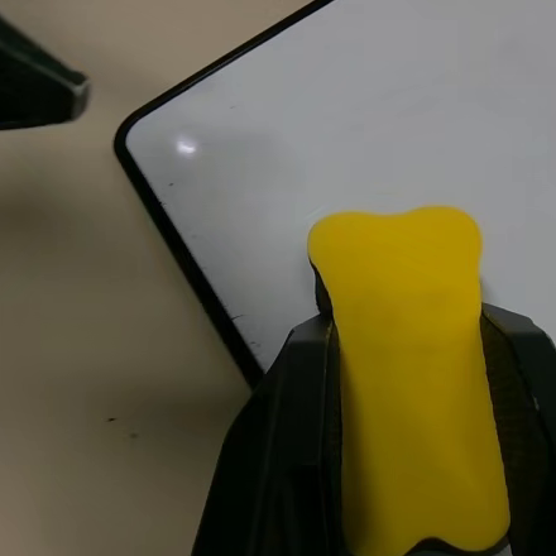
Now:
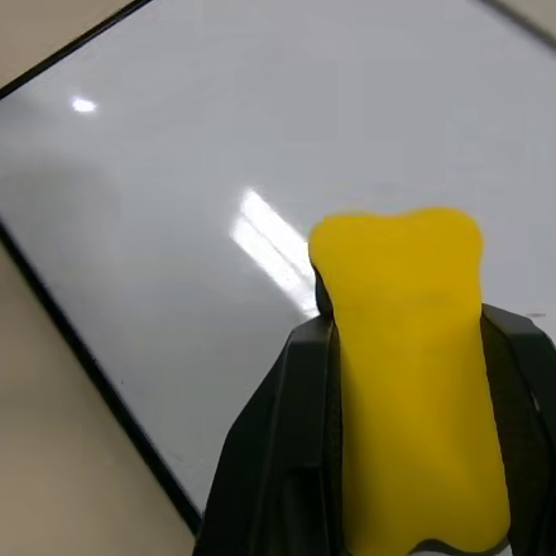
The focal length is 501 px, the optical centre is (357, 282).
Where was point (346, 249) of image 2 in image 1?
moved
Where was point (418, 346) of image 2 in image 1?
moved
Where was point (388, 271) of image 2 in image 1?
moved
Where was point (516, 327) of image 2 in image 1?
on the gripper
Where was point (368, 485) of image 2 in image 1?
moved
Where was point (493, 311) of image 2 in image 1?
on the gripper
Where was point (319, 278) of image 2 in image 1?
on the gripper
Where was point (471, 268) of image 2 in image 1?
moved
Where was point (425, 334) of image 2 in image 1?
moved
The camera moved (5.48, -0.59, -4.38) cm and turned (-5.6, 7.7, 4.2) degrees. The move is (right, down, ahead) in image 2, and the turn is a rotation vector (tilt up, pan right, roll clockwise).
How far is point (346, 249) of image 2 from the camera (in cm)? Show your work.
In image 1: it moved, so can't triangulate
Estimated depth ≈ 10.1 cm
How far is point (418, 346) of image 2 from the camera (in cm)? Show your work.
In image 1: it moved, so can't triangulate
Estimated depth ≈ 9.1 cm
